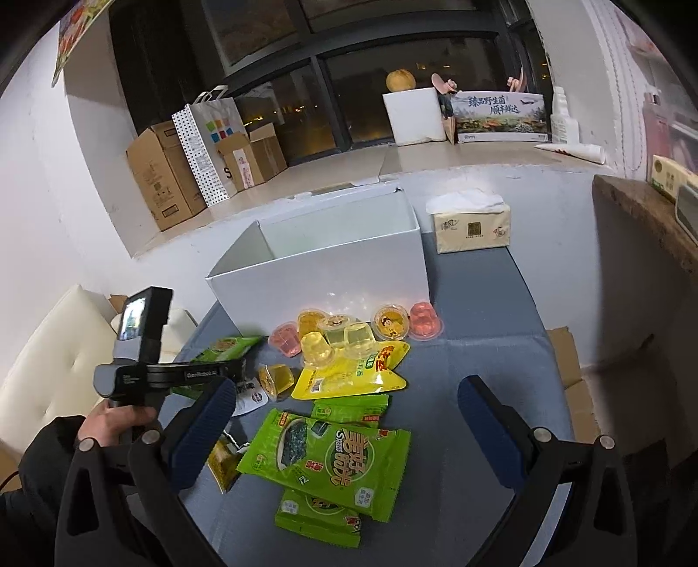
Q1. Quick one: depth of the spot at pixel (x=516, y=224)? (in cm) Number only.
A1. 44.4

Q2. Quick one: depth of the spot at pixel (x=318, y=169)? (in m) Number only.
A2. 0.717

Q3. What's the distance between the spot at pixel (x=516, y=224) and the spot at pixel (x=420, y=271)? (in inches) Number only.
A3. 12.4

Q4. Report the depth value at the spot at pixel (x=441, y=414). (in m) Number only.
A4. 0.227

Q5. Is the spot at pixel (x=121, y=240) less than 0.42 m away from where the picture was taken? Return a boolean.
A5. false

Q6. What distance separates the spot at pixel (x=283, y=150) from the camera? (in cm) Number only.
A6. 97.5

